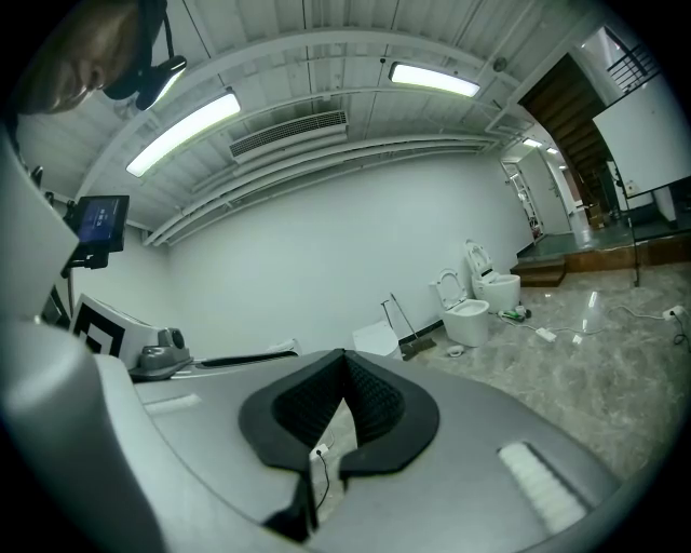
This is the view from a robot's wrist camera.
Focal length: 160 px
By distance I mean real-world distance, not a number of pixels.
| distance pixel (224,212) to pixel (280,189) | 3 feet. |
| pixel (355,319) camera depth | 6 feet. |
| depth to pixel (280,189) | 6 feet. |
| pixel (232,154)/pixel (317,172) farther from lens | Pixel (317,172). |
